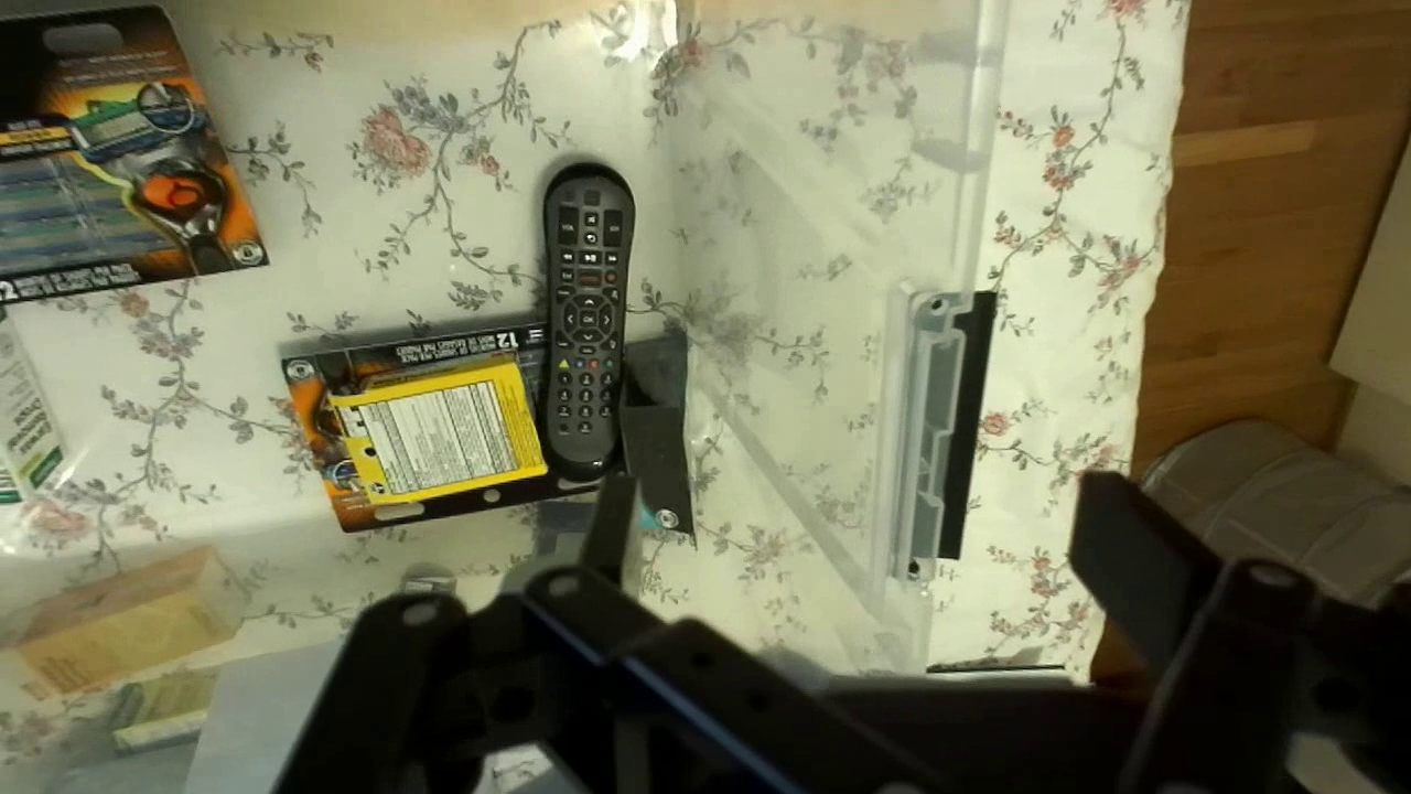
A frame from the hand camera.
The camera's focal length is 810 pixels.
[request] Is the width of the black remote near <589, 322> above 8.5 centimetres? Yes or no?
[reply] No.
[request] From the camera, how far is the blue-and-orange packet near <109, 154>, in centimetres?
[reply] 40 centimetres.
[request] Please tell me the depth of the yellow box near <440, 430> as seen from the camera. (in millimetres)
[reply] 490 millimetres.
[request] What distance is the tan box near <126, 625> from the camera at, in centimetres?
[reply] 51 centimetres.
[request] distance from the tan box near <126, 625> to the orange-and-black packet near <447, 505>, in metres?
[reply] 0.21 metres.
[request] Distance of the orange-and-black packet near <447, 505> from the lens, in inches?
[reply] 21 inches.
